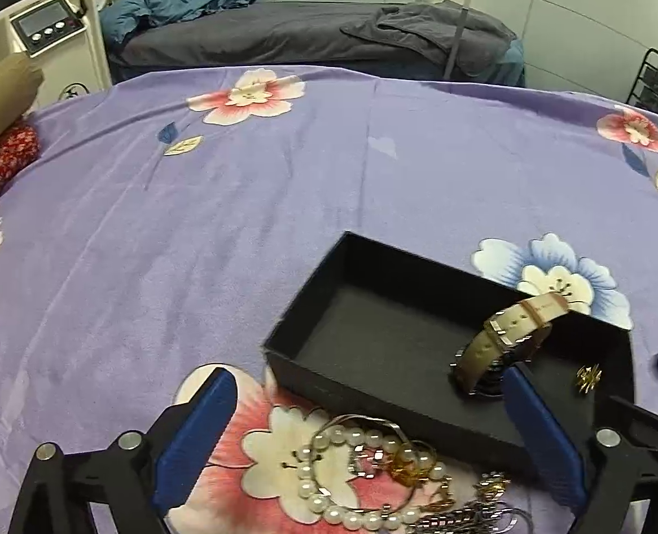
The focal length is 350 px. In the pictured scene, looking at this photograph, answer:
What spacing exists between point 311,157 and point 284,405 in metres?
0.244

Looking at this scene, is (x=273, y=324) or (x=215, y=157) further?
(x=215, y=157)

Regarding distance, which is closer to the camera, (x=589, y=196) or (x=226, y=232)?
(x=226, y=232)

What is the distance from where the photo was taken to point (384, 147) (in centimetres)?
35.0

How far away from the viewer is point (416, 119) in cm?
39.2

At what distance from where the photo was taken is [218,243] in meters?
0.259

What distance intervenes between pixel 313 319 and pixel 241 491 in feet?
0.359

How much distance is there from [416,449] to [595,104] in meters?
0.547

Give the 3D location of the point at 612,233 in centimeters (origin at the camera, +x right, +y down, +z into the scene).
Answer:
(27.5, -3.4, 25.5)

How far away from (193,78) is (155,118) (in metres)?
0.128

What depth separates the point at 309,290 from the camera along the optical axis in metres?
0.189

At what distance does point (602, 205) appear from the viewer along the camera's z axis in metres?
0.282

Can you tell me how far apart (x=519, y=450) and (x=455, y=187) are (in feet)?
0.807

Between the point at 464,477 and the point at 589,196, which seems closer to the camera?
the point at 464,477

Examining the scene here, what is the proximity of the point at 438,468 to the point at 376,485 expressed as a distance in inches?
1.27

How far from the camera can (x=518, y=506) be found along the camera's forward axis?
0.130 meters

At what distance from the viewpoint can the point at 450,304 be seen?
20.7cm

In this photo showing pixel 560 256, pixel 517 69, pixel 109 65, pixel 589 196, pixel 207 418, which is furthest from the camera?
pixel 109 65

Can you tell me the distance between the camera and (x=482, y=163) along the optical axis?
0.330 metres

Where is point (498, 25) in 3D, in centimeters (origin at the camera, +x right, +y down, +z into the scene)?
(41.6, -63.7, 65.8)

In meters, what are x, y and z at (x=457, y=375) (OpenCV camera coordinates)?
(0.071, 0.061, 0.178)

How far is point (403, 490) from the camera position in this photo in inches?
5.69

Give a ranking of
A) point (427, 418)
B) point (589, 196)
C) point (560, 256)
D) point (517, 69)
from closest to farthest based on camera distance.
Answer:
point (427, 418)
point (560, 256)
point (589, 196)
point (517, 69)
